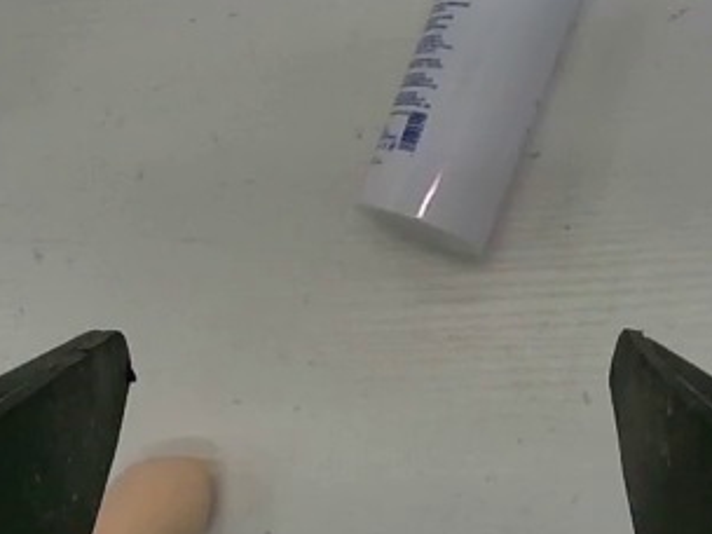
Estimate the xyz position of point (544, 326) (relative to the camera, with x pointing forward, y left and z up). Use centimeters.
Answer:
(30.1, -6.2, -2.0)

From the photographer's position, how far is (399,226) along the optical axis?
0.31 metres

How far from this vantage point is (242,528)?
0.31 m

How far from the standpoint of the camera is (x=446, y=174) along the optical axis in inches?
10.76

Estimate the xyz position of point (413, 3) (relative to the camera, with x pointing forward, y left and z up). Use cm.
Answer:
(32.9, -2.1, 9.5)

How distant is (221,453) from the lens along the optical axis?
317mm

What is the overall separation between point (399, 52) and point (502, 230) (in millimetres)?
75

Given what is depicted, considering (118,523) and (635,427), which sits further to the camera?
(118,523)

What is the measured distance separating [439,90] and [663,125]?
0.08 meters

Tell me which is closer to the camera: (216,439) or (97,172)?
(216,439)

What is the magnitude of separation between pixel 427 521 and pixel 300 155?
133 mm

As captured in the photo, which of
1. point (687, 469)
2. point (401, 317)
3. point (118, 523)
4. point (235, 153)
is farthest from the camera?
point (235, 153)

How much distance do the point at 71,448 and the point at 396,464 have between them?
0.19 m

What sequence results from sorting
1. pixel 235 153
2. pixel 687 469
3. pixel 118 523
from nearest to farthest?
pixel 687 469, pixel 118 523, pixel 235 153

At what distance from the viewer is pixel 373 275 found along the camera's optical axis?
316 millimetres

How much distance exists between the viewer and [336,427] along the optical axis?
310mm

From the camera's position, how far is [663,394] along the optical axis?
12.1 cm

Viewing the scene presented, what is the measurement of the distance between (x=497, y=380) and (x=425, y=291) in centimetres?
3.8

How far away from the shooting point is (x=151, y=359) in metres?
0.33

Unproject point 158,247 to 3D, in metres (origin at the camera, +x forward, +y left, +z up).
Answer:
(0.333, 0.071, 0.007)

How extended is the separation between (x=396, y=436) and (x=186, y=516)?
0.236ft

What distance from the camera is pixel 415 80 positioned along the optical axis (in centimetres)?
28.3

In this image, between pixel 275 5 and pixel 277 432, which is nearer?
pixel 277 432
